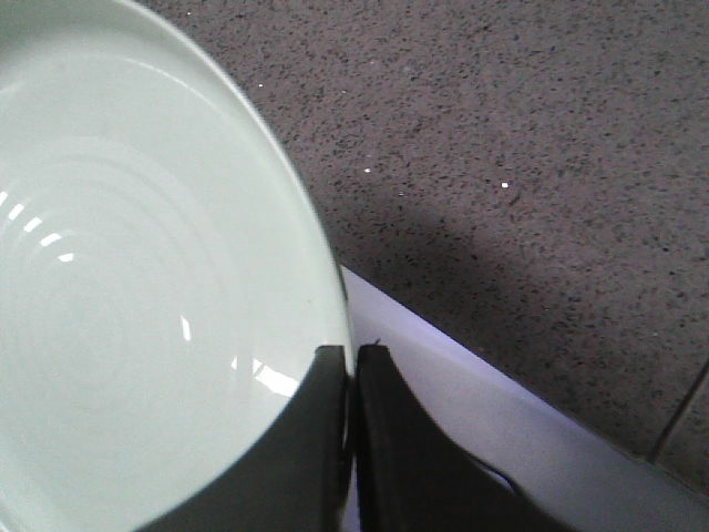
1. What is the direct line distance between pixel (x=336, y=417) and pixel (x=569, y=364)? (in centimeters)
Approximately 17.4 cm.
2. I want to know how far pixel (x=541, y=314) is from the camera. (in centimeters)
I'd say 24.0 cm.
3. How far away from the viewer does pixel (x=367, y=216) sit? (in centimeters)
About 28.6 cm.
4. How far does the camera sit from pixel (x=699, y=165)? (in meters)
The depth is 0.236 m.
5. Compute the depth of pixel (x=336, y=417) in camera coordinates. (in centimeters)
The depth is 8.6 cm.
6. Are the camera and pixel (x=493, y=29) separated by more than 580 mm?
no
